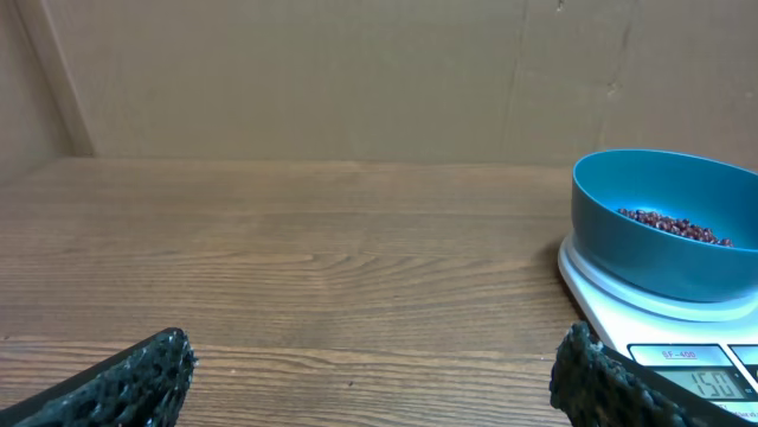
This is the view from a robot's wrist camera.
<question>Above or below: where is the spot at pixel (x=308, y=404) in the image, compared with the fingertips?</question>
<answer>In the image, the spot at pixel (x=308, y=404) is below the fingertips.</answer>
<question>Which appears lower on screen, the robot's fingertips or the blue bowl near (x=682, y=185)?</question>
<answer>The robot's fingertips are lower in the camera image.</answer>
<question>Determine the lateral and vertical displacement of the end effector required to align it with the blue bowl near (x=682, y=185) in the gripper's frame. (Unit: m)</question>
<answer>It's 0.290 metres to the right and 0.063 metres down.</answer>
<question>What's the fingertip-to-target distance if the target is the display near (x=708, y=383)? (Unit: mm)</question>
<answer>The display near (x=708, y=383) is 276 millimetres away.</answer>
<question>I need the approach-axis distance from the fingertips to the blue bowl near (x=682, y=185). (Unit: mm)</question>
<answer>The blue bowl near (x=682, y=185) is 270 millimetres ahead.</answer>
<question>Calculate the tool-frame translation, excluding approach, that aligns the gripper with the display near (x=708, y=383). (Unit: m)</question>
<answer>The in-plane displacement from the gripper axis to the display near (x=708, y=383) amounts to 0.216 metres to the right and 0.137 metres down.</answer>
